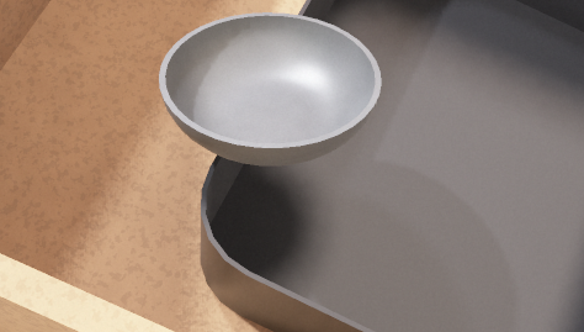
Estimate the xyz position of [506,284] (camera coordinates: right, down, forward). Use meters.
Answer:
(0.128, 0.071, 0.509)

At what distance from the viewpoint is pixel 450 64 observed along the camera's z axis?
0.56 m

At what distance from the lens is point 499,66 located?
56.7 cm

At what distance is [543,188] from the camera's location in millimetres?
536

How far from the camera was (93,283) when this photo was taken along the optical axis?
49.0 centimetres

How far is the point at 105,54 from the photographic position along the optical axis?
0.54m

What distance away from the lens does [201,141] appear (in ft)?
1.27

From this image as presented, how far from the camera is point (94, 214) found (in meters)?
0.51

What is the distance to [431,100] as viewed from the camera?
1.810 feet

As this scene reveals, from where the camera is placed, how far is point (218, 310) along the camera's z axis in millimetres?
491
